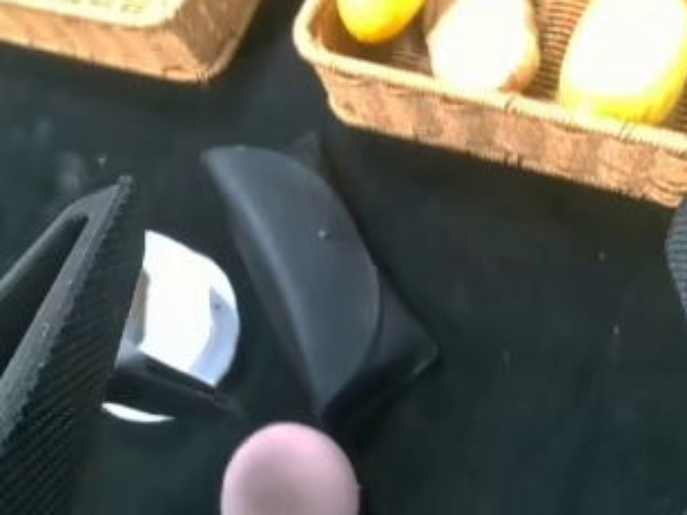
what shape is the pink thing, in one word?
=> round
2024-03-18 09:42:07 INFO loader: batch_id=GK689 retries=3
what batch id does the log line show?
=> GK689
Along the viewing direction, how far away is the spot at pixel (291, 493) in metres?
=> 0.340
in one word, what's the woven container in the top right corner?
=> basket
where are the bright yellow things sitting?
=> in the wicker basket
